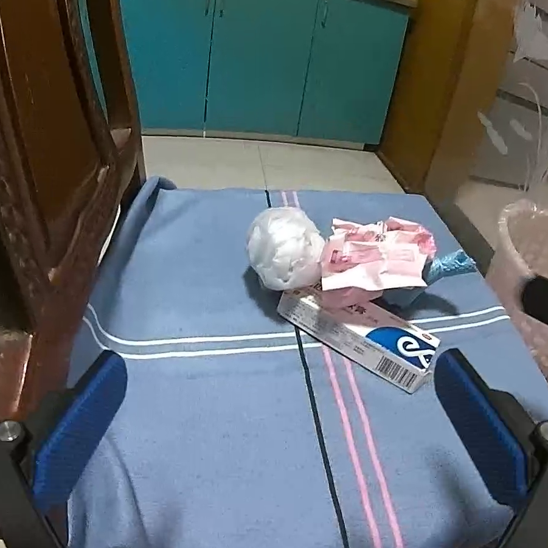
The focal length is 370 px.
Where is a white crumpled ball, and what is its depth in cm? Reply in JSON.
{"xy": [284, 250], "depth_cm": 28.7}
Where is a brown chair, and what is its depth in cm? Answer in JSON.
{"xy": [7, 101], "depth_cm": 14.0}
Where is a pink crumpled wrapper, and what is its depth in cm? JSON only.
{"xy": [372, 255], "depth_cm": 27.2}
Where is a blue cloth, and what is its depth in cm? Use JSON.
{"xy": [234, 405], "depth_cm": 24.4}
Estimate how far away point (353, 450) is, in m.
0.225
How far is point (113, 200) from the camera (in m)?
0.291
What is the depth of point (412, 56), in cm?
141.8
